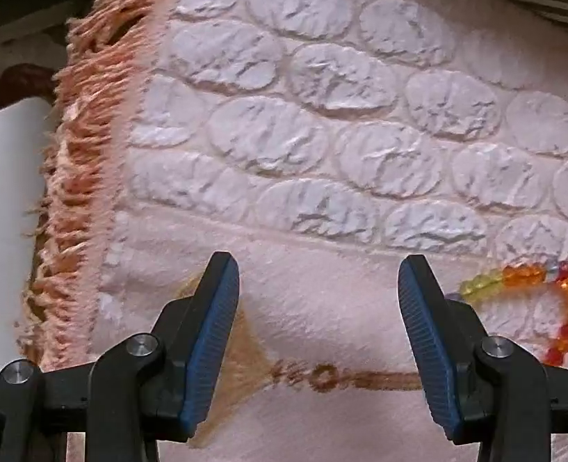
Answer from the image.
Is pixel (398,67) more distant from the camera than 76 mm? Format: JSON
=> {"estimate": true}
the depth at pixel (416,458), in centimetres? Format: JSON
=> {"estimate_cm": 14.5}
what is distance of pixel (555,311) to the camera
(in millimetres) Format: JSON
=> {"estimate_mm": 150}
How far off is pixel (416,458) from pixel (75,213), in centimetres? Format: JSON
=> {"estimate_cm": 15.8}
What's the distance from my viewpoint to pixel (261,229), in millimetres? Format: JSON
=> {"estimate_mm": 149}
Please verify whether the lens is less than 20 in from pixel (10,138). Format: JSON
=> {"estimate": false}
